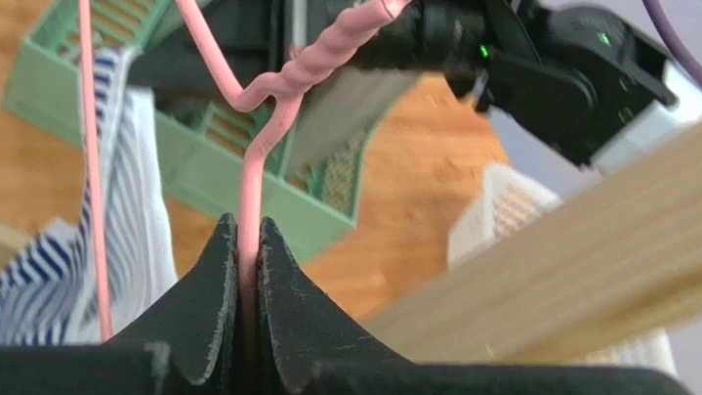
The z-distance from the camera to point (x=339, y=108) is 60.2 centimetres.
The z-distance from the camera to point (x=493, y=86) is 34.5 centimetres.
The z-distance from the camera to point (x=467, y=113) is 98.8 centimetres.
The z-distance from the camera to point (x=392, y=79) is 58.4 centimetres.
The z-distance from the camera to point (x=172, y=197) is 58.2 centimetres.
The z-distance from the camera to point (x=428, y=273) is 75.2 centimetres.
